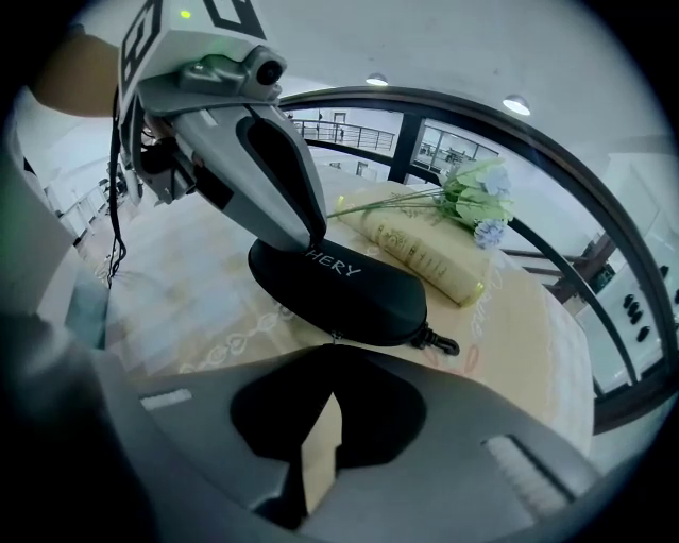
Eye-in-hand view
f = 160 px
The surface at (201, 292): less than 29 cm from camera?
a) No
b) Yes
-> b) Yes
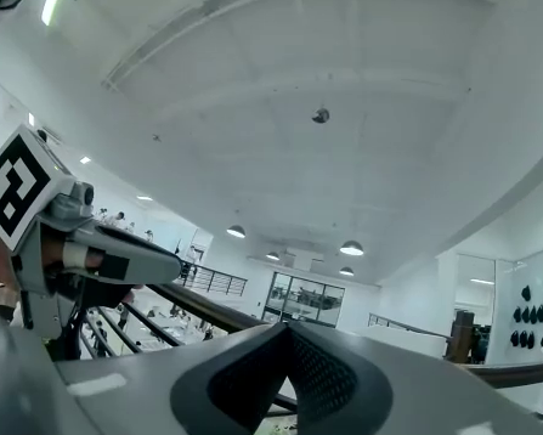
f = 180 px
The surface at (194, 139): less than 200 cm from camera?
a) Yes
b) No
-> b) No
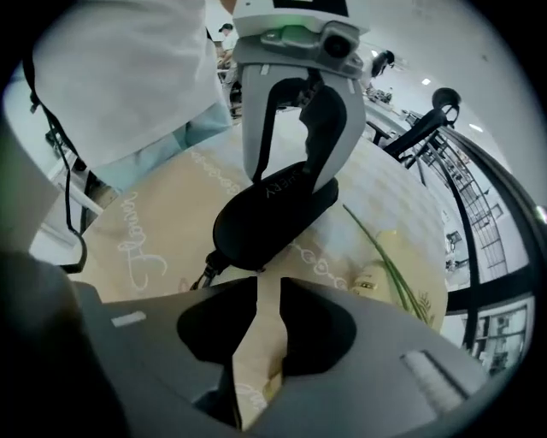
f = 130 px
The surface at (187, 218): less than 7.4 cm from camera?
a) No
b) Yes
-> a) No
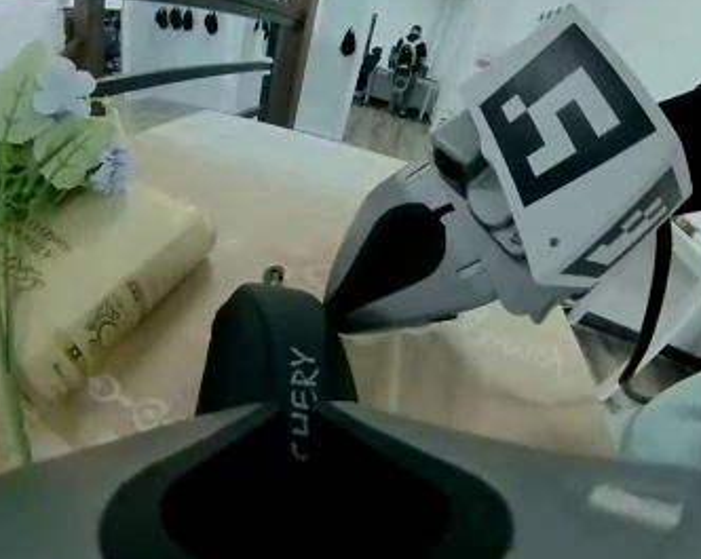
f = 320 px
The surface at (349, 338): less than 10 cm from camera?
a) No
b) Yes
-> a) No
